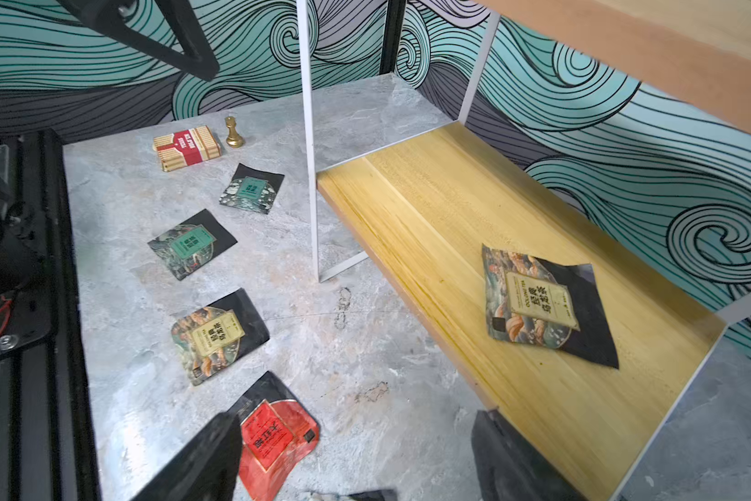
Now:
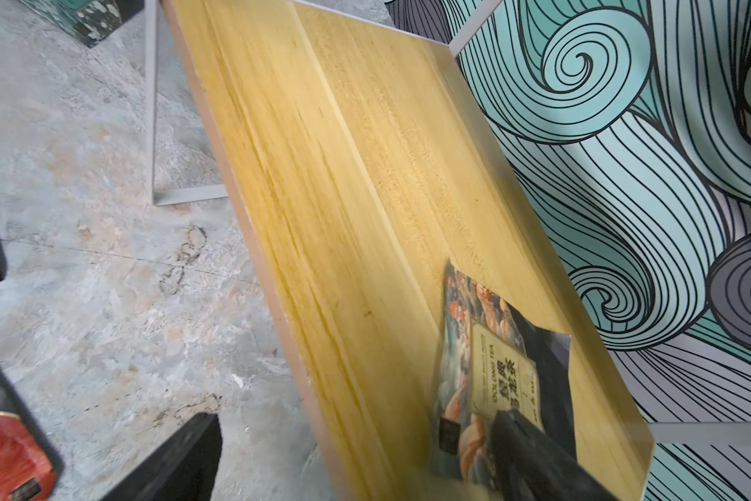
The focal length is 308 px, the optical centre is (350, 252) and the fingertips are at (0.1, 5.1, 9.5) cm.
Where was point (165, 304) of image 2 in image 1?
[341, 335]
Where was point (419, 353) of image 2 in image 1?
[474, 292]
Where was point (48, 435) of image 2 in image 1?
[309, 410]
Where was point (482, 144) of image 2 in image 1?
[498, 167]
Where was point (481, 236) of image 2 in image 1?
[508, 225]
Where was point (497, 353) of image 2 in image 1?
[529, 284]
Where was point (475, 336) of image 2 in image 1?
[509, 278]
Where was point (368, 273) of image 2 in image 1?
[437, 263]
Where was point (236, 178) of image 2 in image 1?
[366, 242]
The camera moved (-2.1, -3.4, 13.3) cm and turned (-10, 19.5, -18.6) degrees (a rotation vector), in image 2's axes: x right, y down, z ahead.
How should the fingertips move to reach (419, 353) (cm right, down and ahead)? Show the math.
Same point in image 1: (474, 292)
Lens distortion: small
Without the rotation = (474, 292) rotated by (10, -19.5, 18.6) degrees = (355, 256)
Shift in y = 256 − 353 = -97 px
Pixels from centre = 256 − 252 = 4 px
Depth = (focal length × move down − pixels from centre × move ahead) ÷ shift = (308 × (-3.4) − 4 × 13.3) ÷ (-97) = (-1047.2 − 53.2) ÷ (-97) = -1100.4 ÷ (-97) = 11.3 cm
Right of the camera ≈ 2.5 cm
Down from the camera ≈ 3.5 cm
From the fingertips = (right, down, depth) − fingertips = (2.5, 3.5, 11.3) − (0.1, 5.1, 9.5) = (2.4, -1.6, 1.8) cm
Between the fingers? no
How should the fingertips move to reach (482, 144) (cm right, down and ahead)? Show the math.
Same point in image 1: (498, 167)
Lens distortion: small
Without the rotation = (498, 167) rotated by (10, -19.5, 18.6) degrees = (415, 153)
Shift in x = 415 − 482 = -67 px
Pixels from centre = 415 − 350 = 65 px
Depth = (focal length × move right − pixels from centre × move ahead) ÷ shift = (308 × (-2.1) − 65 × 13.3) ÷ (-67) = (-646.8 − 864.5) ÷ (-67) = -1511.3 ÷ (-67) = 22.6 cm
Right of the camera ≈ 9.6 cm
Down from the camera ≈ -7.3 cm
From the fingertips = (right, down, depth) − fingertips = (9.6, -7.3, 22.6) − (0.1, 5.1, 9.5) = (9.5, -12.4, 13.1) cm
Between the fingers? no
